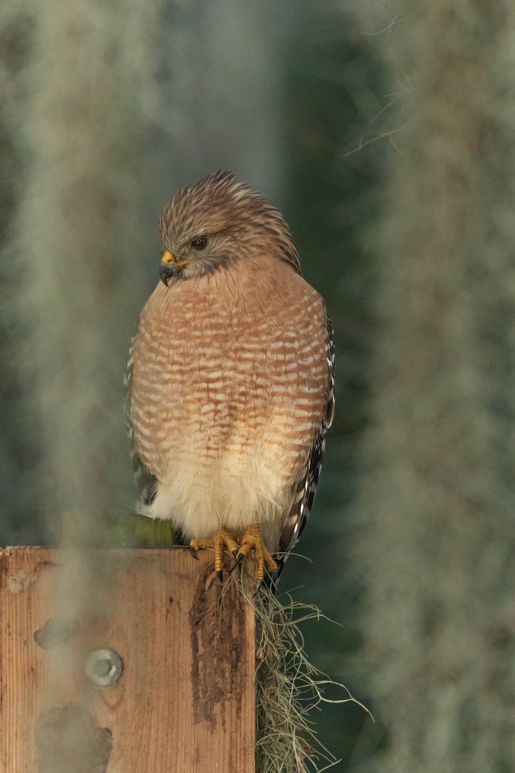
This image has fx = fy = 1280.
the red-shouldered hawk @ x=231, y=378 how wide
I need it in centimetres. Around 17.1 cm.
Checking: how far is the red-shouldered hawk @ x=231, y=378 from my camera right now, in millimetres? Around 1021 mm.
